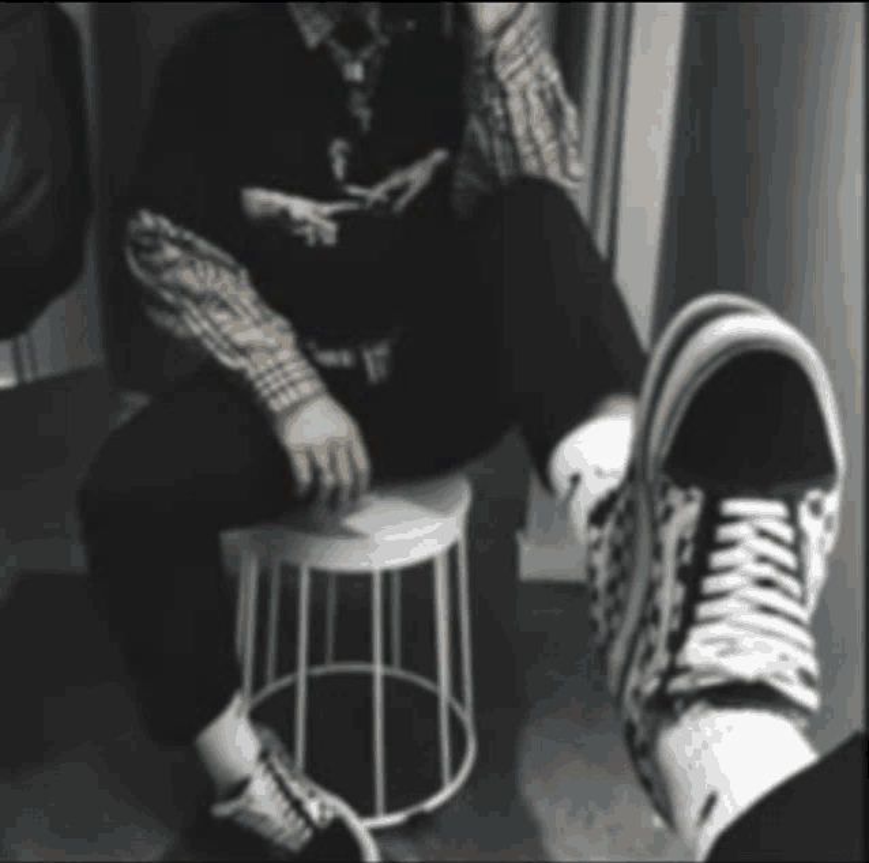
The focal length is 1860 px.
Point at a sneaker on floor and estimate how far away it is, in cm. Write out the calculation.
Pixel: (718, 528)
Edges: (669, 822), (755, 312)
Apparent span = sqrt((755 - 669)^2 + (822 - 312)^2) = 517 px
Actual span: about 27.0 cm
Distance from the camera = focal length * actual span / apparent span = 1860 * 27.0 / 517 = 97.1 cm
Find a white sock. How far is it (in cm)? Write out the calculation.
Pixel: (726, 767)
Edges: (673, 806), (789, 719)
Apparent span = sqrt((789 - 673)^2 + (806 - 719)^2) = 145 px
Actual span: about 7.1 cm
Distance from the camera = focal length * actual span / apparent span = 1860 * 7.1 / 145 = 91.1 cm
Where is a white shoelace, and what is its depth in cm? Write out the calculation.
Pixel: (752, 610)
Edges: (749, 681), (757, 501)
Apparent span = sqrt((757 - 749)^2 + (681 - 501)^2) = 180 px
Actual span: about 9.4 cm
Distance from the camera = focal length * actual span / apparent span = 1860 * 9.4 / 180 = 97.1 cm
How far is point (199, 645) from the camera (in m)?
1.201
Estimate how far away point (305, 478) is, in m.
1.194
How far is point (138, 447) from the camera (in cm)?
120.2
